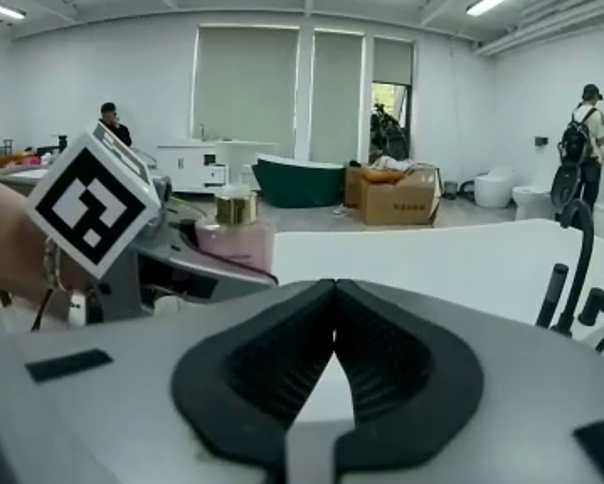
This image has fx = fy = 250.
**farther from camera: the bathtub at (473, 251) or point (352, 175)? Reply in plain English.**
Comparing how far the bathtub at (473, 251) and point (352, 175) are from the camera, the farther is point (352, 175).

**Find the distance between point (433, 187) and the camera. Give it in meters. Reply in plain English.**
The estimated depth of point (433, 187) from the camera is 2.42 m.

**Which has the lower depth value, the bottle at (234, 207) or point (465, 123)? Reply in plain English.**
Looking at the bottle at (234, 207) and point (465, 123), the camera sits closer to the bottle at (234, 207).

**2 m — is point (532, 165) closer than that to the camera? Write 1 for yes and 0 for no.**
0

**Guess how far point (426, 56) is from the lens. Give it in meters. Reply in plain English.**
The camera is separated from point (426, 56) by 2.84 m.

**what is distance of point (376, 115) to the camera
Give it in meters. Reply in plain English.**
The distance between the camera and point (376, 115) comes out to 3.29 m.

